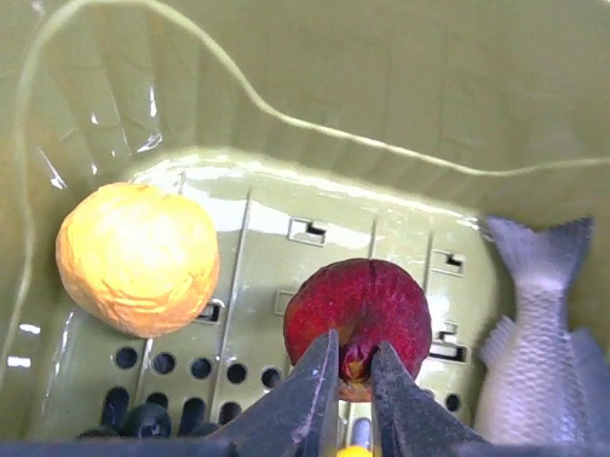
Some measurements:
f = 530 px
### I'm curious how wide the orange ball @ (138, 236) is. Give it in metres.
0.056 m

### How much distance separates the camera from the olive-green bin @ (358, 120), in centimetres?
21.5 cm

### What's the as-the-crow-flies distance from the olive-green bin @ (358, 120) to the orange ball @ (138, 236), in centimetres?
9.9 cm

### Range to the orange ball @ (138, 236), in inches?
6.9 in

